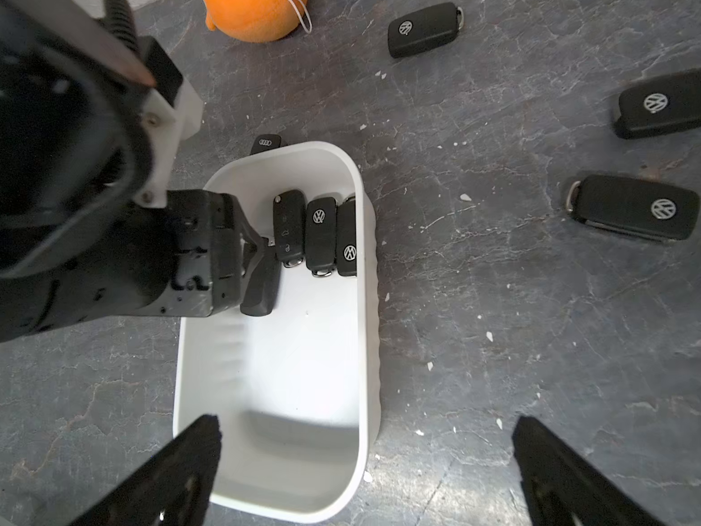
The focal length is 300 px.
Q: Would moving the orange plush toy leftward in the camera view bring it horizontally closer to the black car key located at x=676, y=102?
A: no
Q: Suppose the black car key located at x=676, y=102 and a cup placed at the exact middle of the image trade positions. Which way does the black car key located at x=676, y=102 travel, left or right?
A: left
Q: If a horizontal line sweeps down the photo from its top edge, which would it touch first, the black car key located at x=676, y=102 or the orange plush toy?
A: the orange plush toy
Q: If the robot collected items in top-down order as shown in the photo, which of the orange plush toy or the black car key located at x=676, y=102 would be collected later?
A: the black car key
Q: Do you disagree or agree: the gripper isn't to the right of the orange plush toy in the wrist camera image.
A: disagree
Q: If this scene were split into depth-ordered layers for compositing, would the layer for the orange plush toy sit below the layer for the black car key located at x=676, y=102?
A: yes
